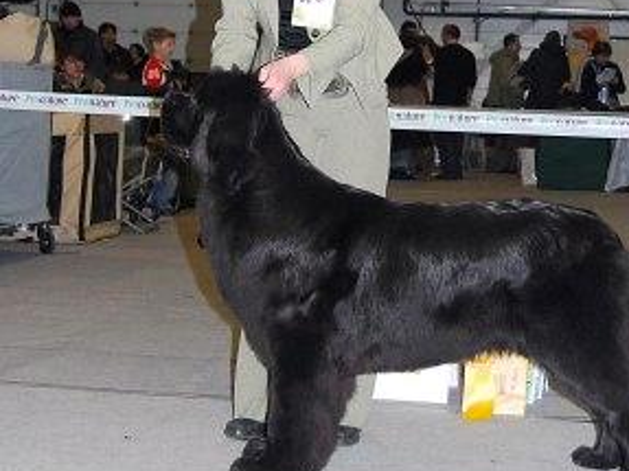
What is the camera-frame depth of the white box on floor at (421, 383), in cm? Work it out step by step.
Opposite edges: (374, 385), (458, 385)
Real size across the view ≈ 24.5 cm
Size in pixels = 458 - 374 = 84 px
Focal length ≈ 1330 px
Distance = focal length · real size / size in pixels = 1330 · 24.5 / 84 = 387.9 cm
